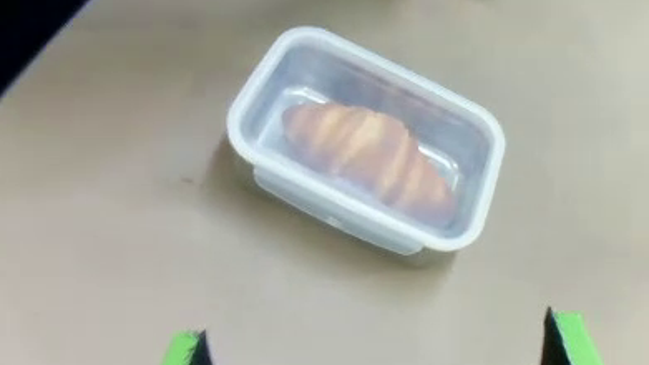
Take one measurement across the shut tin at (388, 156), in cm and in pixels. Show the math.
Actual size ≈ 19.7 cm
Opposite edges: (244, 86), (489, 205)
Apparent size = √((489 - 244)² + (205 - 86)²) = 272 px
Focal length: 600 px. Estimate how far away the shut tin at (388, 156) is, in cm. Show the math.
Depth = focal length · actual size / apparent size = 600 · 19.7 / 272 = 43.5 cm
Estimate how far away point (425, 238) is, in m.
0.403
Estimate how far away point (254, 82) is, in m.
0.428
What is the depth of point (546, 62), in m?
0.618
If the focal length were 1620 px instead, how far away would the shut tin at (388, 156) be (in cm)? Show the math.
Depth = focal length · actual size / apparent size = 1620 · 19.7 / 272 = 117.3 cm
